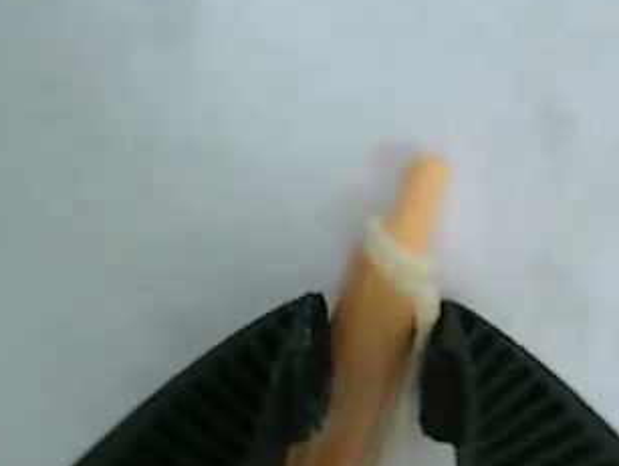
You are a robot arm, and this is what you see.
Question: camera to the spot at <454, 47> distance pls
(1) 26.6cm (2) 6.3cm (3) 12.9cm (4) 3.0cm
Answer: (3)

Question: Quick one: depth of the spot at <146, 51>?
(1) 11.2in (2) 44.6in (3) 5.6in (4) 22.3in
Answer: (3)

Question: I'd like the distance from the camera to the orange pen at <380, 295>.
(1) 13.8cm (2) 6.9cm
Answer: (1)

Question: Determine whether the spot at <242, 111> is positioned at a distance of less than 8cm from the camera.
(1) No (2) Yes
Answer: (1)

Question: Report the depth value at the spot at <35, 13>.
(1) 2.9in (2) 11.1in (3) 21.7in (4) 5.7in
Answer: (4)

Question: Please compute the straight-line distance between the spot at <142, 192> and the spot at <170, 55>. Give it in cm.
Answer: 2.3cm

